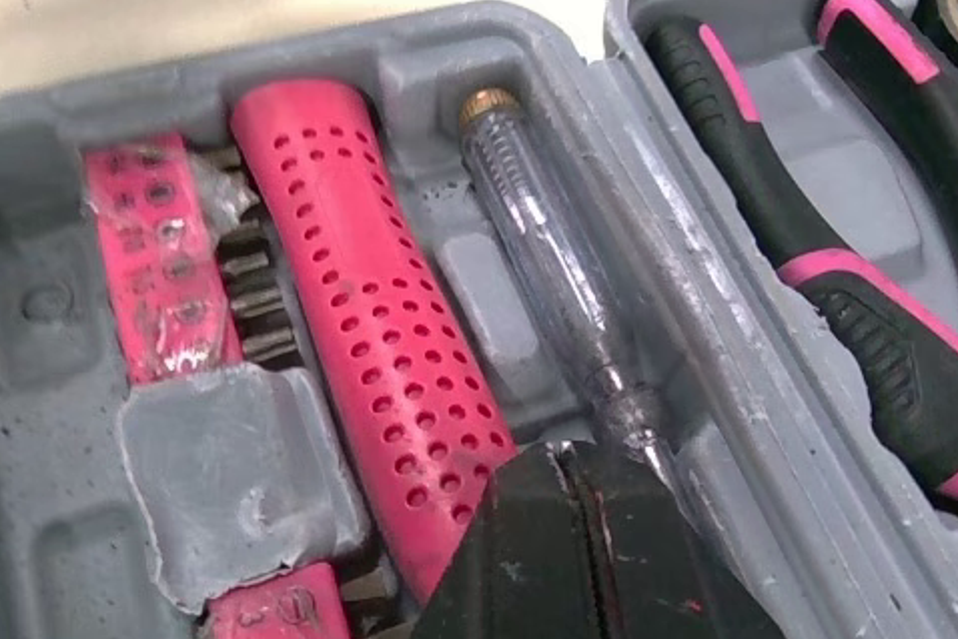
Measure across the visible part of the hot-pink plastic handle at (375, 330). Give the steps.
True size ~ 2.0 cm
Edges: (318, 354), (447, 301)
Size in the image = sqrt((447 - 318)**2 + (354 - 301)**2) = 139 px
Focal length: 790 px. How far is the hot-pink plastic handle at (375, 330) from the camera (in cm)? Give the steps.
Depth = focal length * true size / size in the image = 790 * 2.0 / 139 = 11.4 cm
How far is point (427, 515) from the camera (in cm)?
10.0
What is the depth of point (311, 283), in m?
0.113
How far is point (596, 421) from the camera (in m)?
0.115
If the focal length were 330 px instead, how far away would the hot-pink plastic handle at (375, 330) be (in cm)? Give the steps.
Depth = focal length * true size / size in the image = 330 * 2.0 / 139 = 4.7 cm
